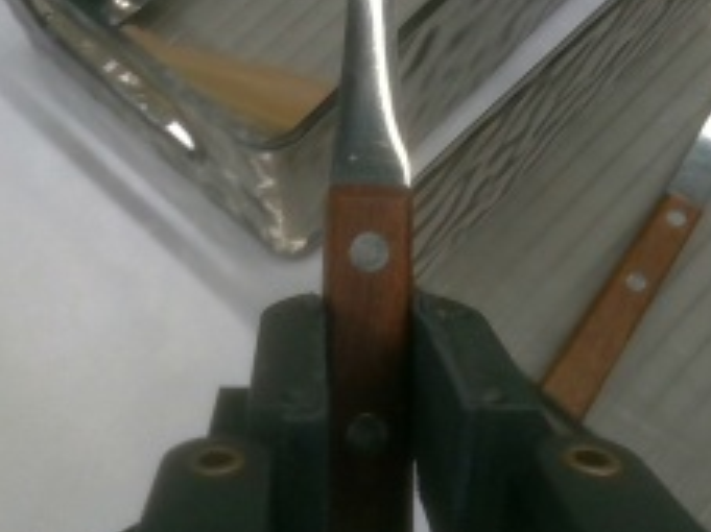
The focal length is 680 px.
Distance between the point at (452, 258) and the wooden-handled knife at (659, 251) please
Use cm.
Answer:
6.8 cm.
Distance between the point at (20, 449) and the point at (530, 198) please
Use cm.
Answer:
19.0 cm.
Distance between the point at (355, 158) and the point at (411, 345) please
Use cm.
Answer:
2.5 cm.
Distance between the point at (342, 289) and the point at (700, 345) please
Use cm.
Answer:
18.0 cm.
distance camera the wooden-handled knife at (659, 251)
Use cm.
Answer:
23.4 cm.
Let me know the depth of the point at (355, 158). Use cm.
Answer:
8.9 cm.
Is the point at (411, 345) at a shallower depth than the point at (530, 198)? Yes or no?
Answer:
Yes.
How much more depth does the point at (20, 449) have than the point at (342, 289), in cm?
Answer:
12.2 cm.
